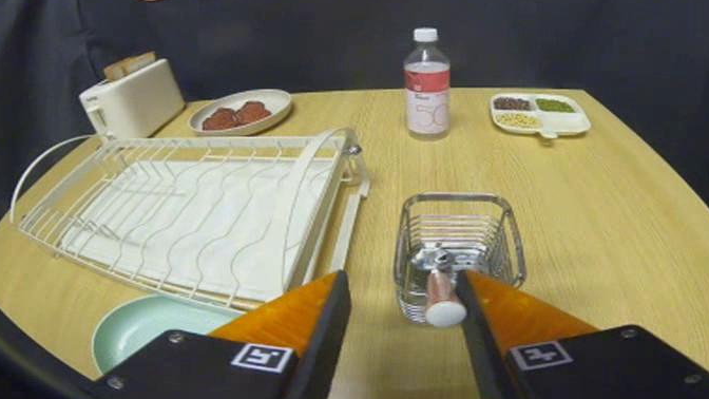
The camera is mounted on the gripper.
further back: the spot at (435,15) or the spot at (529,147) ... The spot at (435,15)
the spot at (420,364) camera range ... 19.5 cm
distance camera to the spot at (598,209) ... 25.6 cm
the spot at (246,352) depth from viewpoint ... 7.7 cm
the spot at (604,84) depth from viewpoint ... 48.2 cm
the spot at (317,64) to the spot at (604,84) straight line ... 77.0 cm
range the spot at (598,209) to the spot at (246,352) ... 38.3 cm
